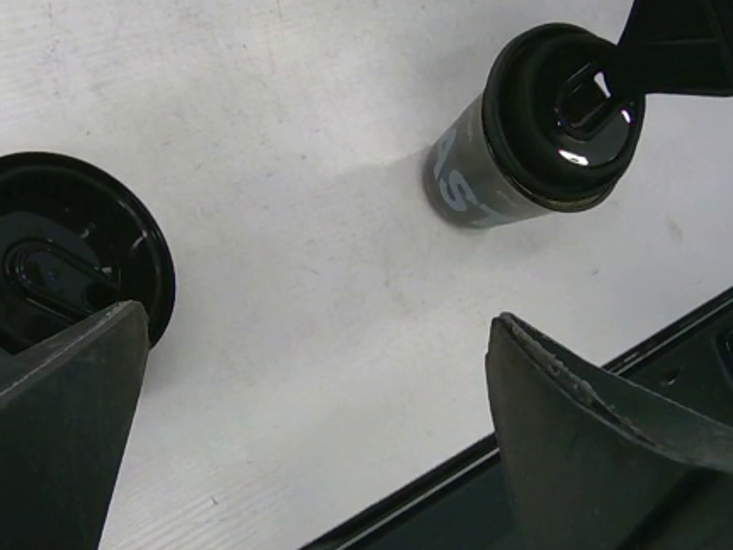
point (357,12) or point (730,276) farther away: Point (730,276).
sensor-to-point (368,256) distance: 39 cm.
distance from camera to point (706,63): 27 cm.
